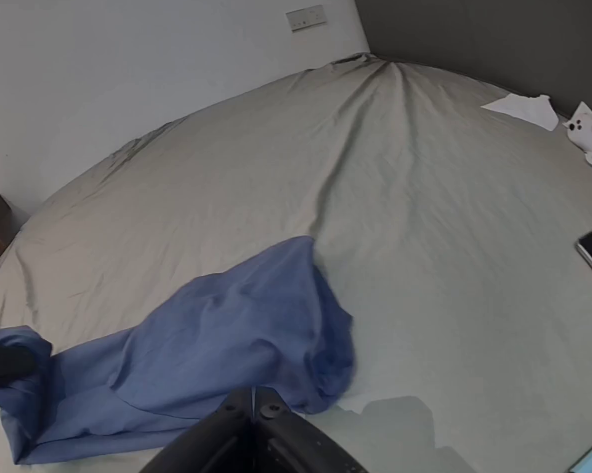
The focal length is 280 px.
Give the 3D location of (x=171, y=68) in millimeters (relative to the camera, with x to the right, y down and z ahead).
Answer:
(-544, -797, 1091)

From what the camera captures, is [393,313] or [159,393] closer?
[159,393]

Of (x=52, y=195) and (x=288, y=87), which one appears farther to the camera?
(x=52, y=195)

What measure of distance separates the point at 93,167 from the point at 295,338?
4.990 feet

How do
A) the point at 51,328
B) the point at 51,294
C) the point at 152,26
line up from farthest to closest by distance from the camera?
the point at 152,26, the point at 51,294, the point at 51,328

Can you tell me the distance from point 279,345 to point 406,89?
73.2 cm

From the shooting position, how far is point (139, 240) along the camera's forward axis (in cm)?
44.9

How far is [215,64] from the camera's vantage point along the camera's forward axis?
1.133 m

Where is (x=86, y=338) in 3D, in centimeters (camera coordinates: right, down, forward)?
(-28.4, 13.5, 29.8)

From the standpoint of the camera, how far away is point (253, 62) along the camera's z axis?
1.167m

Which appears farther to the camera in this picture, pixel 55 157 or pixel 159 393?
pixel 55 157

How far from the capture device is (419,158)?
1.313 ft

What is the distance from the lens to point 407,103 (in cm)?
58.2

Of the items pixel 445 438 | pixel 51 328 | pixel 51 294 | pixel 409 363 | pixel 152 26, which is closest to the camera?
pixel 445 438

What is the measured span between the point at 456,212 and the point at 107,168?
4.145 feet

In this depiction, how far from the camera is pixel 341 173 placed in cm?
42.3

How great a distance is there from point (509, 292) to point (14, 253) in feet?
4.754

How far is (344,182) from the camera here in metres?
0.401

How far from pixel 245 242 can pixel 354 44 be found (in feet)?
4.321

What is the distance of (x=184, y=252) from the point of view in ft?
1.251

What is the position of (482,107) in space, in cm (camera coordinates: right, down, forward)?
(40.6, -28.4, 49.9)

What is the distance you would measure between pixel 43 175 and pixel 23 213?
35.7 centimetres

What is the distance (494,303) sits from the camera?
0.688 ft
